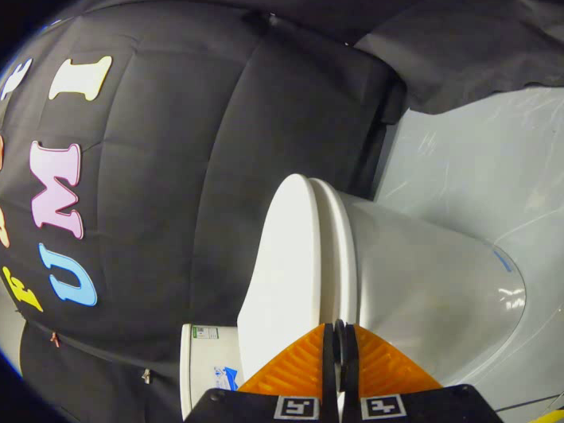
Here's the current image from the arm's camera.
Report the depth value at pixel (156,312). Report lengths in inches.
36.1
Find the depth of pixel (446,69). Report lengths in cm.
56.4
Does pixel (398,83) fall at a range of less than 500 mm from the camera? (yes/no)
no
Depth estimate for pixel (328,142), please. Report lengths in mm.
874
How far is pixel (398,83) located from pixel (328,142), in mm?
437
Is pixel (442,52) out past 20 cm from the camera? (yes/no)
yes
